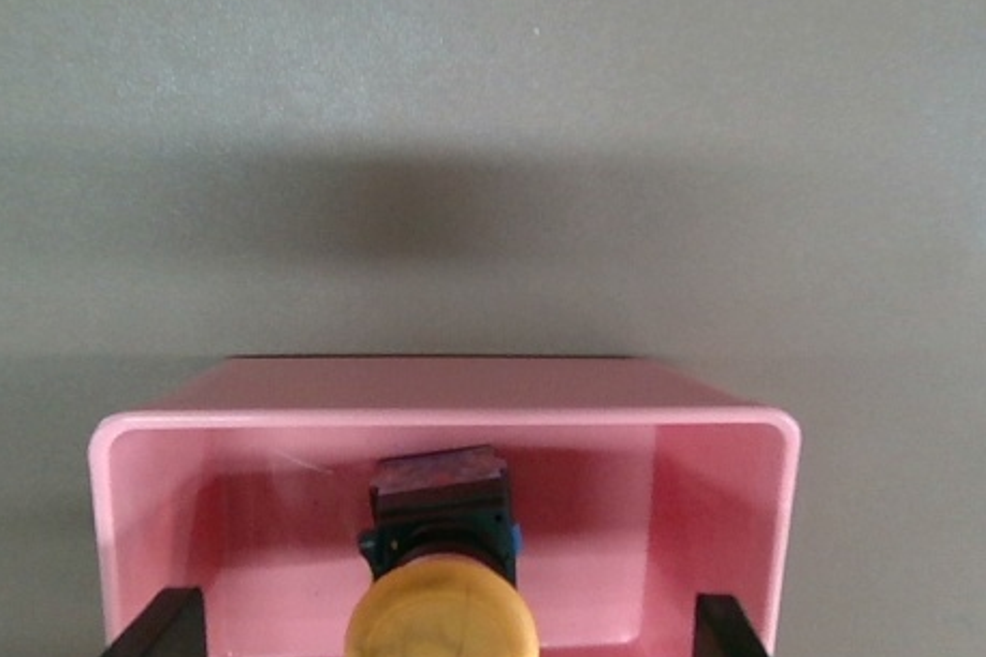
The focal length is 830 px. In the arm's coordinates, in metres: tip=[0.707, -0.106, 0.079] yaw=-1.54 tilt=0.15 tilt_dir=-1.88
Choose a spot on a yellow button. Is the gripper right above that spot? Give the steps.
Yellow button: pixel (439, 649)
Going straight down, the gripper lands at: (457, 614)
Error right in the image ≈ -0.004 m
Error up in the image ≈ -0.006 m
Image right, in the arm's axes = (cos(yaw), sin(yaw)) = (cos(-1.54), sin(-1.54)) = (0.031, -1.000)
Image up, in the arm's axes = (-sin(yaw), cos(yaw)) = (1.000, 0.031)
Move = error right × image right + error up × image up = -0.004 × (0.031, -1.000) + (-0.006) × (1.000, 0.031) = (-0.006, 0.004) m
Goal = tip + move = (0.707, -0.106) + (-0.006, 0.004) = (0.701, -0.102) m
Length of the move = √((-0.006)² + 0.004²) = 0.007 m
Lined up (within 0.02 m)? 0.007 < 0.02, so yes
